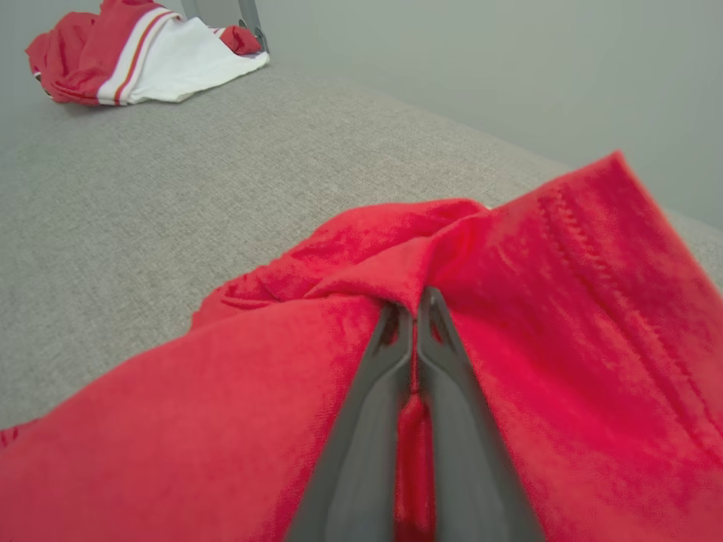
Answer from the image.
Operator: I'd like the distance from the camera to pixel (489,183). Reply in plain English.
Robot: The distance from the camera to pixel (489,183) is 213 mm.
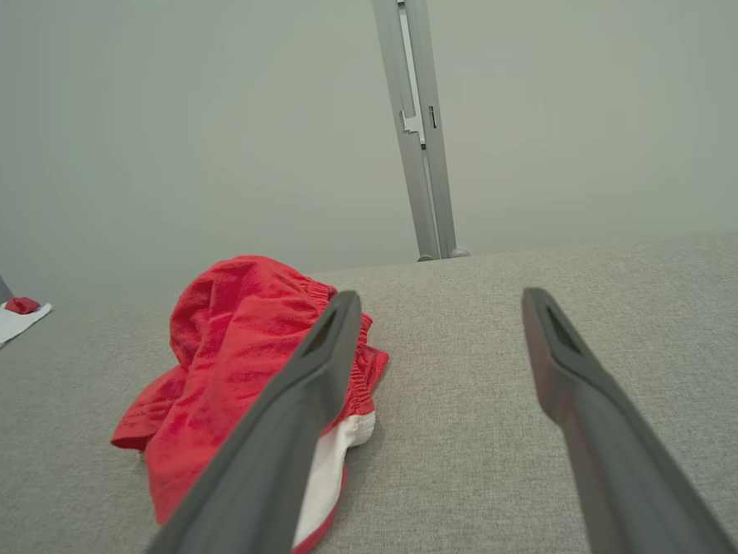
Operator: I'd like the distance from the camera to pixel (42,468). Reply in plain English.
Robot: The distance from the camera to pixel (42,468) is 303 mm.
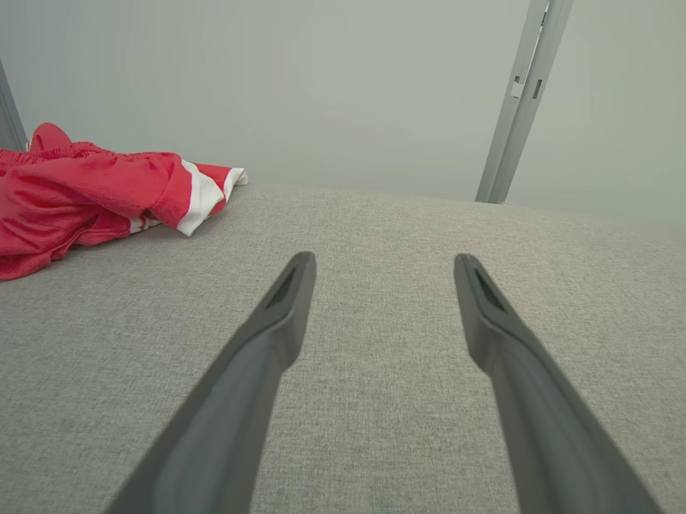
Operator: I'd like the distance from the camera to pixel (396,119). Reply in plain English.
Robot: The distance from the camera to pixel (396,119) is 675 mm.
